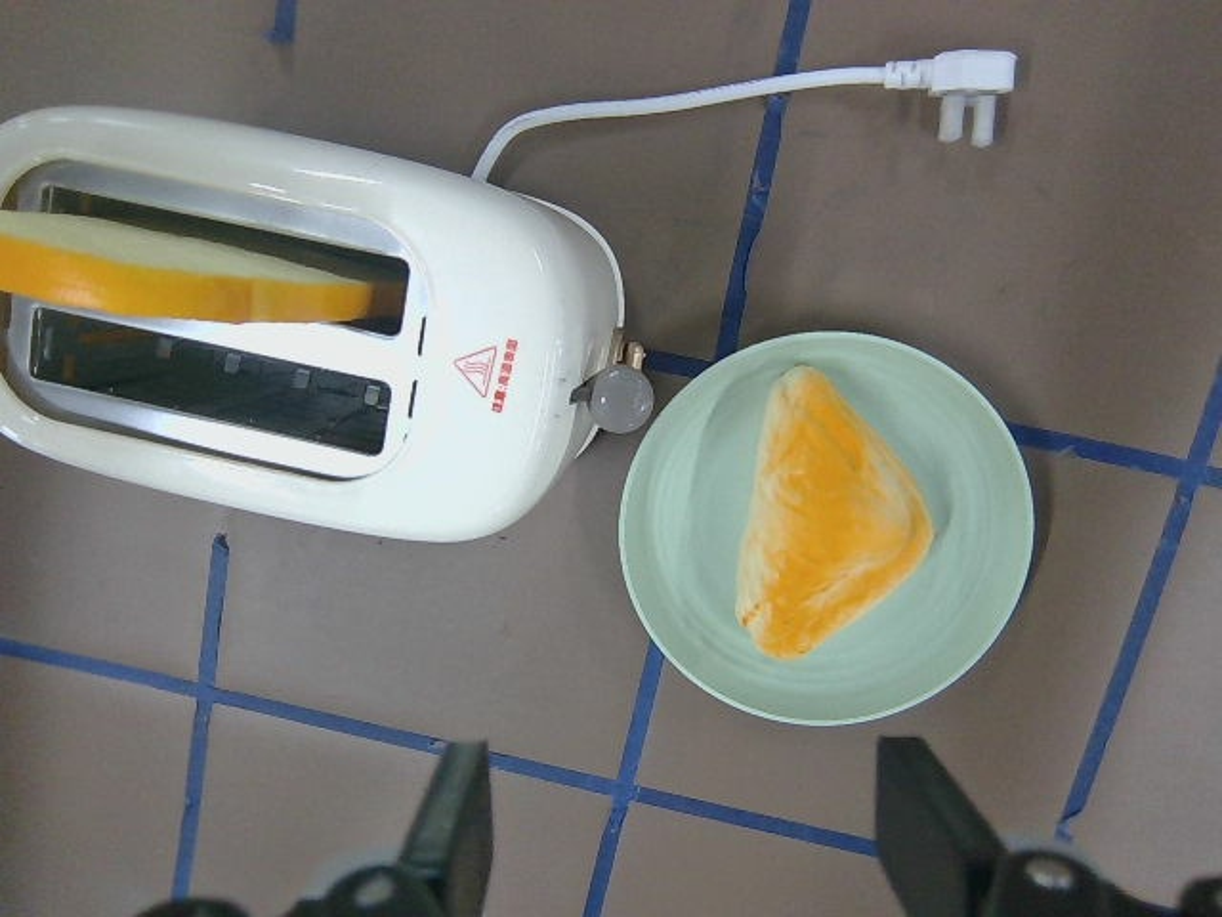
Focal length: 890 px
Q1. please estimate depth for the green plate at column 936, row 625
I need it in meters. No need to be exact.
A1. Its depth is about 0.45 meters.

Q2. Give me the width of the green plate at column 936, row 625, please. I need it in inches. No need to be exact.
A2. I'd put it at 8 inches.

